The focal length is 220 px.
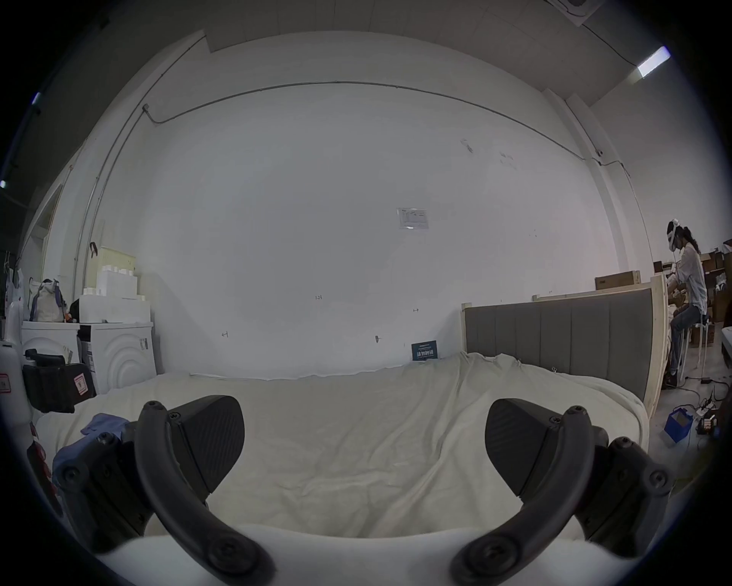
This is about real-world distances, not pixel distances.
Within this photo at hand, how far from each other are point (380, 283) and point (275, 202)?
916 millimetres

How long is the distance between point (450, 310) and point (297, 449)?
1.27 m

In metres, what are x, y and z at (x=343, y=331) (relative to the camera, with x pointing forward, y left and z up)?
(1.301, 0.137, -0.230)

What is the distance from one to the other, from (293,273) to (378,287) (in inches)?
21.31

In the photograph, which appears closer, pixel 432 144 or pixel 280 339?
pixel 280 339

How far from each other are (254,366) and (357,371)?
2.117 feet

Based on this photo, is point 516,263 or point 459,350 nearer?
point 459,350

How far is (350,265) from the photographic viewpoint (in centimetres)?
135.3

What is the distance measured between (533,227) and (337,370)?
2.17 meters

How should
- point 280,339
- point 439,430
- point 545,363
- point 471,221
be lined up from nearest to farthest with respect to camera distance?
1. point 439,430
2. point 545,363
3. point 280,339
4. point 471,221

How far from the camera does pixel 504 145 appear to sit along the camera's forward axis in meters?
1.75

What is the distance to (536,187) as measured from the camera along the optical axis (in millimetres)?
1750

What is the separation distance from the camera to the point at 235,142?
1318mm

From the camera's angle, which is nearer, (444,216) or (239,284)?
(239,284)

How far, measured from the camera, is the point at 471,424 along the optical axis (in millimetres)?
471

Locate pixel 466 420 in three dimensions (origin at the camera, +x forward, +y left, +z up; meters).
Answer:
(0.489, -0.277, -0.350)

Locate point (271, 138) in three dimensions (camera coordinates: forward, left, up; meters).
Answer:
(1.366, 0.775, 1.265)

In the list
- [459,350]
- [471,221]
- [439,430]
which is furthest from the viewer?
[471,221]

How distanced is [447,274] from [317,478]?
4.573ft

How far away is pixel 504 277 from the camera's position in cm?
152.5

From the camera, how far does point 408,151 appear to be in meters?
1.52

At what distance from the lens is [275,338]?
1234 millimetres

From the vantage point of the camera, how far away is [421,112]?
161.3cm
